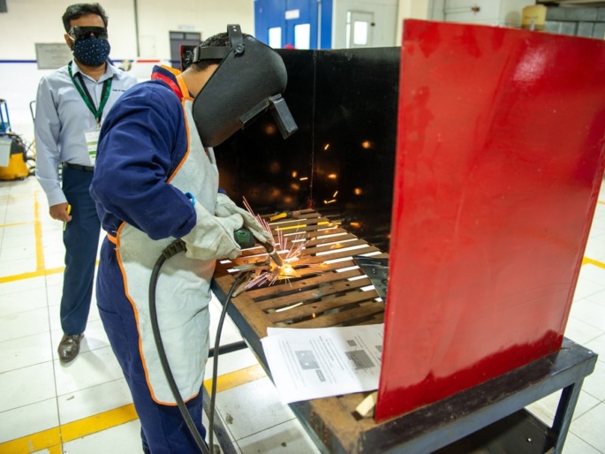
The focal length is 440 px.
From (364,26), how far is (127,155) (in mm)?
6147

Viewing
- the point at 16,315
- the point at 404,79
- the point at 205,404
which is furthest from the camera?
the point at 16,315

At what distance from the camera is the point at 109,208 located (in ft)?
3.59

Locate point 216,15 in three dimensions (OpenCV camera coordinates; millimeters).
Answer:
(-2079, -5129, 10687)

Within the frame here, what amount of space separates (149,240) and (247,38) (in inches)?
25.8

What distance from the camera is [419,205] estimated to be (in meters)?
0.77

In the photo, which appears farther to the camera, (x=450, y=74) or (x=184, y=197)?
(x=184, y=197)

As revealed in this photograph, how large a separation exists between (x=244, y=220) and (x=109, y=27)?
10052mm

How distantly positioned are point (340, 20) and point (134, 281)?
5876mm

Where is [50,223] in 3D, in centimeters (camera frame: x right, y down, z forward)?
(-276, -4, 481)

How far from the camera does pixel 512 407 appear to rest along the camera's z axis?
1.02 m

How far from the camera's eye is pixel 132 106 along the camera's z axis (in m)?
1.09

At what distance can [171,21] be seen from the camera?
10257 mm

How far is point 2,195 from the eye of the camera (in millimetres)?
5753

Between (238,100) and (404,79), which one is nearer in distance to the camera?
(404,79)

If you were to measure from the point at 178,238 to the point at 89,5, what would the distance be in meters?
1.66

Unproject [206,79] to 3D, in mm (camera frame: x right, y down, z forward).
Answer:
(-285, -438, 1303)

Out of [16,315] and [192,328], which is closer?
[192,328]

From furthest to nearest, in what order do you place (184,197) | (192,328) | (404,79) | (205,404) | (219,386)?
1. (219,386)
2. (205,404)
3. (192,328)
4. (184,197)
5. (404,79)

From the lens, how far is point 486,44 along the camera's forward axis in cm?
74

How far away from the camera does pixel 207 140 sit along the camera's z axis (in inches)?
53.3

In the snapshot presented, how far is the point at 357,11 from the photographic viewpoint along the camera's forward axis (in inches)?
246

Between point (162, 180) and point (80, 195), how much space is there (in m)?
1.46
